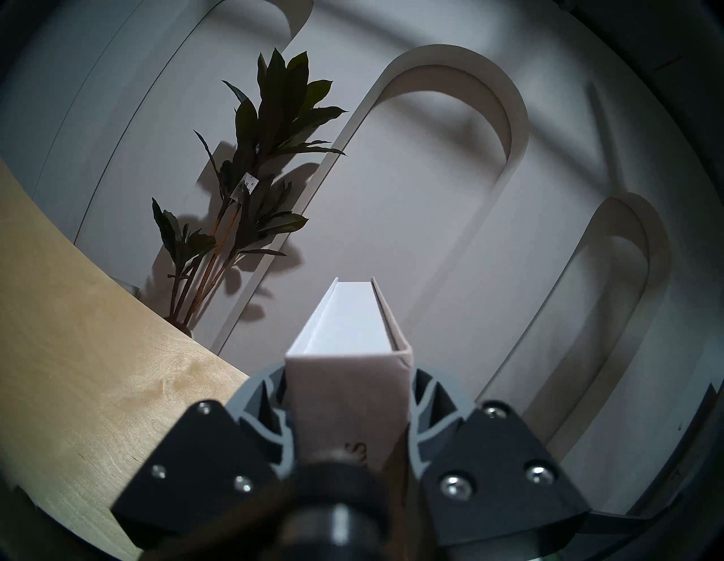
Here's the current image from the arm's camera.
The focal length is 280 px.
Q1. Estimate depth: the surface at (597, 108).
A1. 1.22 m

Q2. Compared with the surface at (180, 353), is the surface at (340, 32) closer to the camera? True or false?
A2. false

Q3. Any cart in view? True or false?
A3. false

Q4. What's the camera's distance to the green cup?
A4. not in view

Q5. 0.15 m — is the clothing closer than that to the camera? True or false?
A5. not in view

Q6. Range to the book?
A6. 0.08 m

